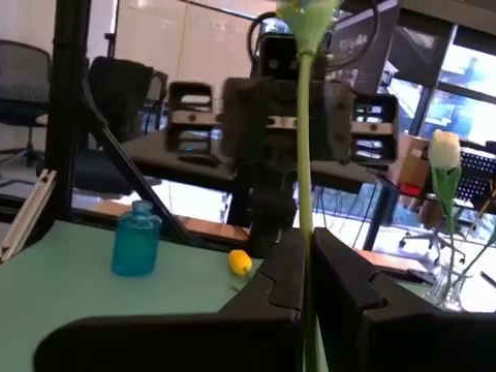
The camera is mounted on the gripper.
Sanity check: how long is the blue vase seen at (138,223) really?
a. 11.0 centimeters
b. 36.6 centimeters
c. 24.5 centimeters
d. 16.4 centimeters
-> a. 11.0 centimeters
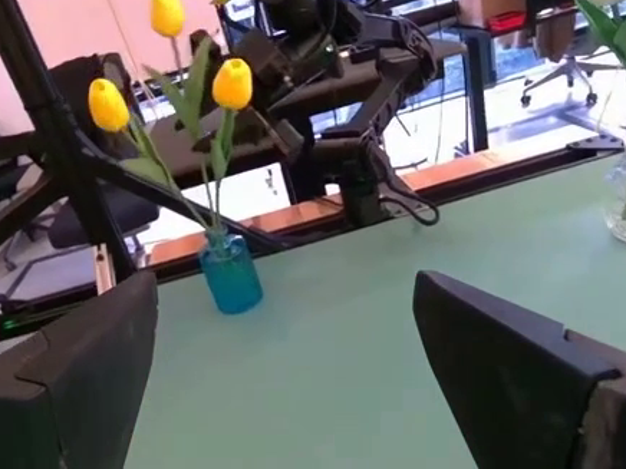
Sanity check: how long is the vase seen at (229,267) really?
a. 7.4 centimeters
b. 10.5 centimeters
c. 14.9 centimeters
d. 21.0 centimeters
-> b. 10.5 centimeters
